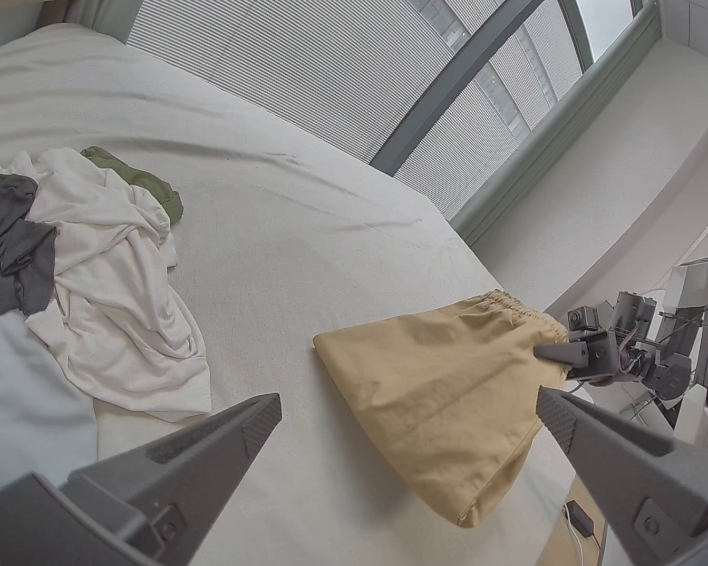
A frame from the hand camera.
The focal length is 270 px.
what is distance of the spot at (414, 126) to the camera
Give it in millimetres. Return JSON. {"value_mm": 1277}
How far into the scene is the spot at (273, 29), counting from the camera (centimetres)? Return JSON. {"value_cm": 80.4}
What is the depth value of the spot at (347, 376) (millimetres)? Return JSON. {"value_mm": 285}
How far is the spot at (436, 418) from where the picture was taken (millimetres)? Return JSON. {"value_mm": 217}
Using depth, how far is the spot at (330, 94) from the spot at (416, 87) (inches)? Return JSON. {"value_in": 18.6}
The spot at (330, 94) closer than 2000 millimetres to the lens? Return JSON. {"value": true}
